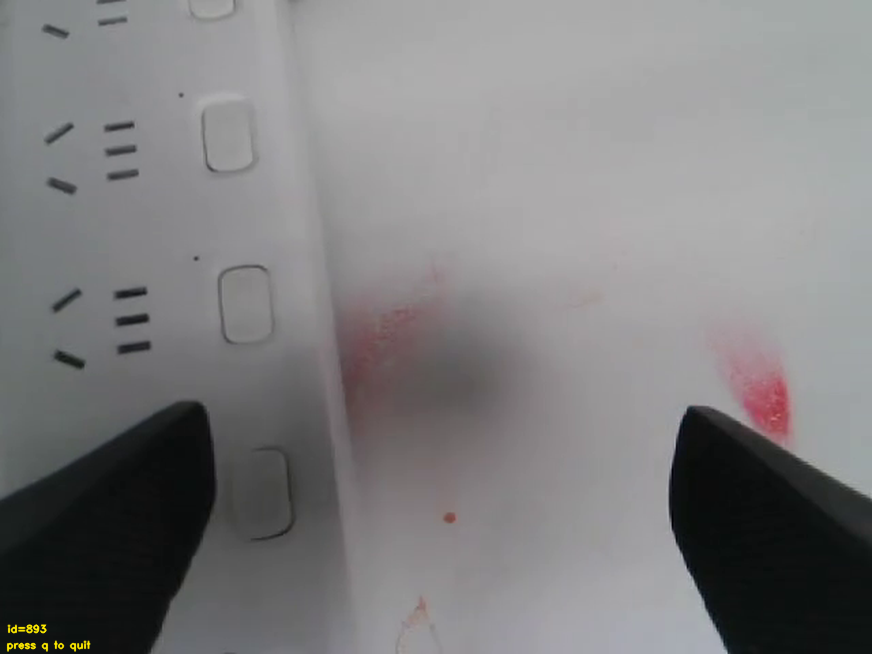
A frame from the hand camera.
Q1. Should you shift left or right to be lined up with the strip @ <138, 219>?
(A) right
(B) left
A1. B

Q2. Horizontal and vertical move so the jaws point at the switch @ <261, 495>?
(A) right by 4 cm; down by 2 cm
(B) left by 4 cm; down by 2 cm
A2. B

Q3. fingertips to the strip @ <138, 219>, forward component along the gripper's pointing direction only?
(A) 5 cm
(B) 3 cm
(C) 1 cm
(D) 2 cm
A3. A

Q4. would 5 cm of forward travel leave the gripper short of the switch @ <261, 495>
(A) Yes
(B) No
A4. B

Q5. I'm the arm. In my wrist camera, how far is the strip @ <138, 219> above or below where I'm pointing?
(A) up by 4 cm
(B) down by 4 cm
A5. A

